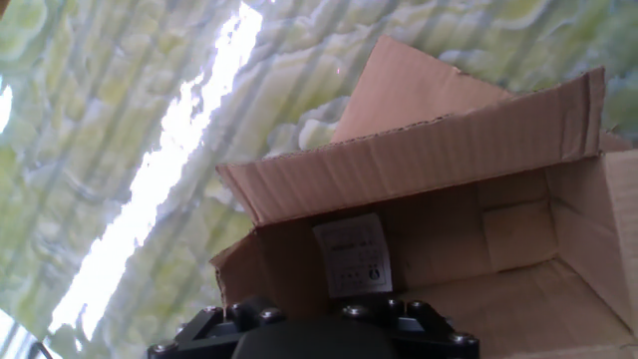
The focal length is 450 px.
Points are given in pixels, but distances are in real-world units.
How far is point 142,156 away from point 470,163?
35.8 cm

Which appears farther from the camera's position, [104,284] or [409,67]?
[104,284]

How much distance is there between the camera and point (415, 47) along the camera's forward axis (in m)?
0.41

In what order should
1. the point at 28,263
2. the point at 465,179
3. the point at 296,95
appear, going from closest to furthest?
1. the point at 465,179
2. the point at 296,95
3. the point at 28,263

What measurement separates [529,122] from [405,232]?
0.19 meters

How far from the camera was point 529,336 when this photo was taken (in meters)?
0.28

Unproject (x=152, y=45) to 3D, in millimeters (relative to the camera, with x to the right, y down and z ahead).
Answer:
(-176, -134, 467)

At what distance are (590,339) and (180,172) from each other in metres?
0.38

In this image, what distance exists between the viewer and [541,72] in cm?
38.2

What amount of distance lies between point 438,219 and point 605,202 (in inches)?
6.10

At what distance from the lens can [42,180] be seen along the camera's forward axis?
51.1cm

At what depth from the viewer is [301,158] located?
0.798 ft

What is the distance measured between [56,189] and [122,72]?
155mm

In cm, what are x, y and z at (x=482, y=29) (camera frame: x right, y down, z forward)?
(13.9, -12.6, 39.1)

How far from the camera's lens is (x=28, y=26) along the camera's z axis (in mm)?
500

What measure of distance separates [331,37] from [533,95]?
24.1 cm

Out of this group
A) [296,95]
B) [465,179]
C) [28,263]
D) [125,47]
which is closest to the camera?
[465,179]

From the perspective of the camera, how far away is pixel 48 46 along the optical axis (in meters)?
0.50

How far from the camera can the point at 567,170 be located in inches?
12.31

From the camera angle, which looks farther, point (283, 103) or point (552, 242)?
point (283, 103)

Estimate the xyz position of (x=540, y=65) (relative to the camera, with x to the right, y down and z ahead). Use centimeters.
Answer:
(18.5, -9.3, 38.2)

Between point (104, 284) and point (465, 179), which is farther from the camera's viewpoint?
point (104, 284)

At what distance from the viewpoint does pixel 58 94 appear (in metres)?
0.50
